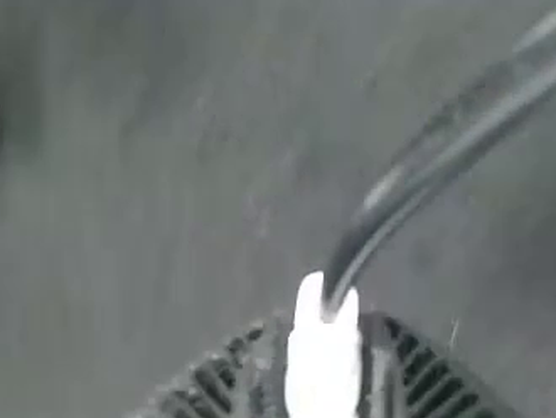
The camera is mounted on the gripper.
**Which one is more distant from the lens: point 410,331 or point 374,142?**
point 374,142

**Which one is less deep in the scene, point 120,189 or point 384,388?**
point 384,388

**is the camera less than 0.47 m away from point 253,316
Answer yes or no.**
yes

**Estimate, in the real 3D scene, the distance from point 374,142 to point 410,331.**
around 0.07 m

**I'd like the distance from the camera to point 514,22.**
around 0.17 m

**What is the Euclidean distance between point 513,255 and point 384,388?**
around 0.09 m

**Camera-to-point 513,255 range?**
around 0.19 m

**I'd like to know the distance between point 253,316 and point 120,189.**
around 0.05 m

